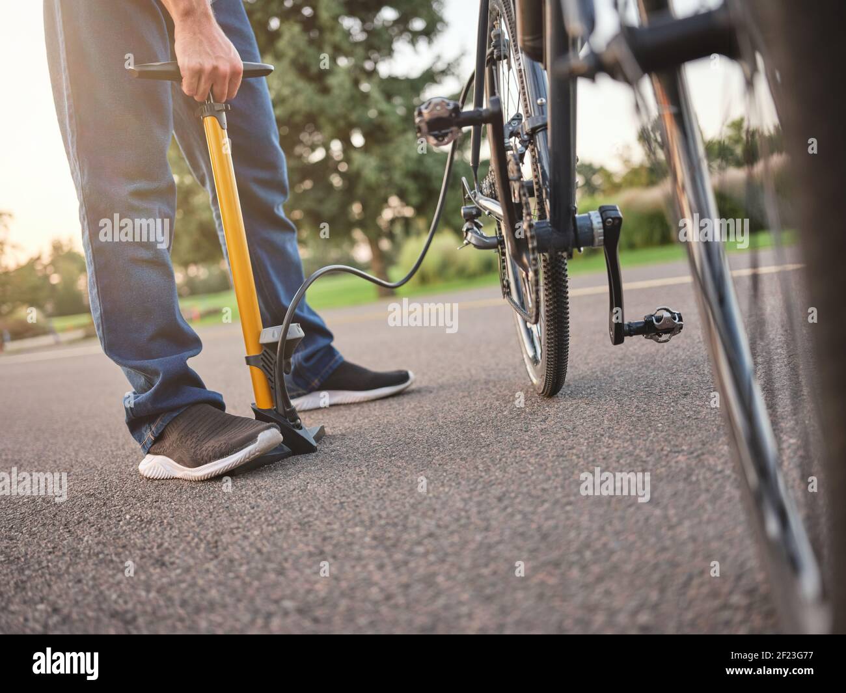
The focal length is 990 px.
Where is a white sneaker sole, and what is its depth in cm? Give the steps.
Location: (212, 467)
Edges: (143, 475), (280, 442)
Apparent size = √((280 - 143)² + (475 - 442)²) = 141 px
Actual size ≈ 22.8 cm
Distance from the camera = focal length × actual size / apparent size = 990 × 22.8 / 141 = 160.1 cm
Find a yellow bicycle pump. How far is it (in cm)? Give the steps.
Location: (245, 272)
Edges: (174, 62), (288, 454)
Apparent size = √((288 - 174)² + (454 - 62)²) = 408 px
Actual size ≈ 68.6 cm
Distance from the camera = focal length × actual size / apparent size = 990 × 68.6 / 408 = 166.5 cm
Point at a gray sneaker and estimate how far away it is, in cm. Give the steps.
Location: (207, 445)
Edges: (138, 465), (278, 430)
Apparent size = √((278 - 138)² + (465 - 430)²) = 144 px
Actual size ≈ 23.8 cm
Distance from the camera = focal length × actual size / apparent size = 990 × 23.8 / 144 = 163.6 cm
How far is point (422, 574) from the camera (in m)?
1.168
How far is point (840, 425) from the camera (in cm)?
89.0
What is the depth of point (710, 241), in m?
1.058
